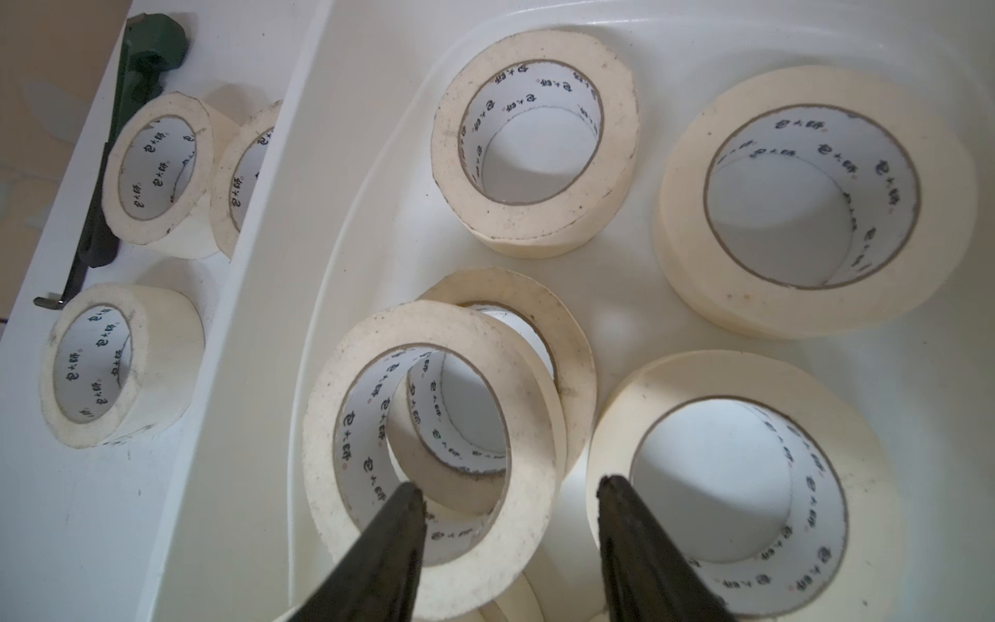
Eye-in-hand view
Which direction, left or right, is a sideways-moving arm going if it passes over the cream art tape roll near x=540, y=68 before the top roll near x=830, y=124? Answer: right
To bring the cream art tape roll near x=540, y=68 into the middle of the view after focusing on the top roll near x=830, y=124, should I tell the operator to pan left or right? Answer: left
